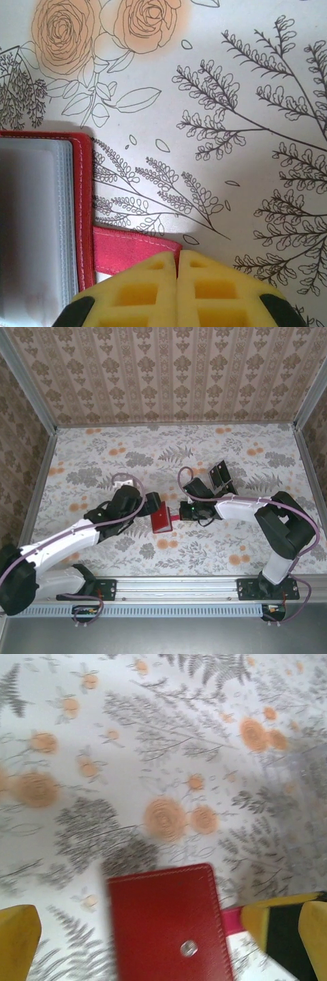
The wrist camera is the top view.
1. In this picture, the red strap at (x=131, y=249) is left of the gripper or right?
left
